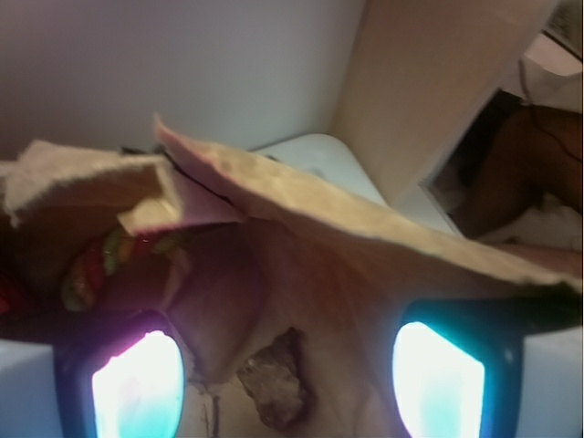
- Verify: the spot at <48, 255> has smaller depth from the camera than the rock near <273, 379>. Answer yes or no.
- No
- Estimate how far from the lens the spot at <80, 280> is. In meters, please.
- About 0.153 meters from the camera.
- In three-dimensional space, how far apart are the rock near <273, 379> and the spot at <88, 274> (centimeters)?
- About 10.9 centimeters apart.
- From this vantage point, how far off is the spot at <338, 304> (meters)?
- Maybe 0.158 meters.
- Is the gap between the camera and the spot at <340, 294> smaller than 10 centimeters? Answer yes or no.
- No
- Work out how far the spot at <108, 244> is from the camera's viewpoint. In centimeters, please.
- Roughly 15.8 centimeters from the viewpoint.
